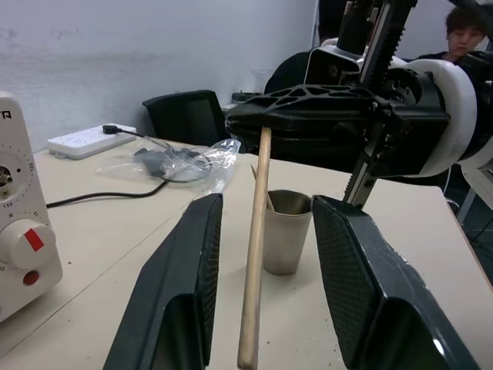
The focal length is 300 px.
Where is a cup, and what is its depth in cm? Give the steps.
Location: (286, 232)
Endpoints: (282, 275), (290, 190)
Size in pixels = √((290 − 282)² + (275 − 190)²) = 85 px
Actual size ≈ 9.6 cm
Distance from the camera = focal length × actual size ÷ size in pixels = 300 × 9.6 ÷ 85 = 33.9 cm
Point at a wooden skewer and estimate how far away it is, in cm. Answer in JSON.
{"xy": [254, 255], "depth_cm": 9.4}
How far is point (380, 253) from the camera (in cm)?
6.6
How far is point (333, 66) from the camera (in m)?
0.208
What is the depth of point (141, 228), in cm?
40.5
